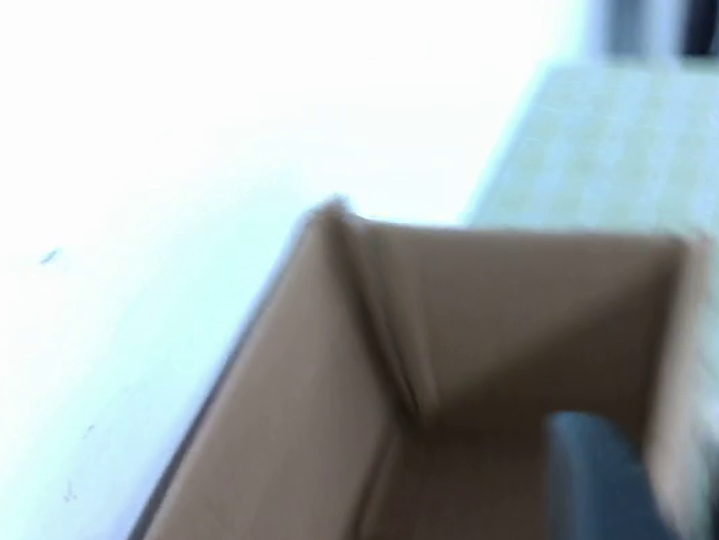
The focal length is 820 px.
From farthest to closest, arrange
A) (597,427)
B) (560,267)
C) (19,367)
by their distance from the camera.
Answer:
1. (560,267)
2. (19,367)
3. (597,427)

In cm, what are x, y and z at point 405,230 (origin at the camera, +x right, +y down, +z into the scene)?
(2.5, -2.1, 44.0)

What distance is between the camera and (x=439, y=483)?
0.50 meters

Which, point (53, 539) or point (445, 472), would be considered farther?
point (445, 472)

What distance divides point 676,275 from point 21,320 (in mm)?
300

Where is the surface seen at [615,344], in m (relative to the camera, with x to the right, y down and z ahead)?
(0.138, 0.040, 0.449)

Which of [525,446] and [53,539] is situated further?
[525,446]

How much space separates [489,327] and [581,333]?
0.05 m

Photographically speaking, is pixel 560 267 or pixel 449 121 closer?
pixel 560 267

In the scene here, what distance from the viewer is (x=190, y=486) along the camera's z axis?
36.1 centimetres

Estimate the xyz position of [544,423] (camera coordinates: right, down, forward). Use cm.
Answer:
(11.3, 9.4, 50.6)

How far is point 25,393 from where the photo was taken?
30.6 cm

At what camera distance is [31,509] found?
0.32m

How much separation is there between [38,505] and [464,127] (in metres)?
0.45

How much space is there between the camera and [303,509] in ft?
1.45

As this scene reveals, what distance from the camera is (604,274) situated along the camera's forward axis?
422mm

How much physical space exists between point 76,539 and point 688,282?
0.980 ft

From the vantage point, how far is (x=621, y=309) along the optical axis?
432 mm

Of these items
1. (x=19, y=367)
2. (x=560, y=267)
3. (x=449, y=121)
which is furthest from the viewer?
(x=449, y=121)

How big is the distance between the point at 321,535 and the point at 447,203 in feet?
0.96

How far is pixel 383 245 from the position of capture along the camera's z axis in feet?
1.48

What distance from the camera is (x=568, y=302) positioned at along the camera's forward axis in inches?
17.32

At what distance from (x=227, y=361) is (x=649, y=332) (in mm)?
221
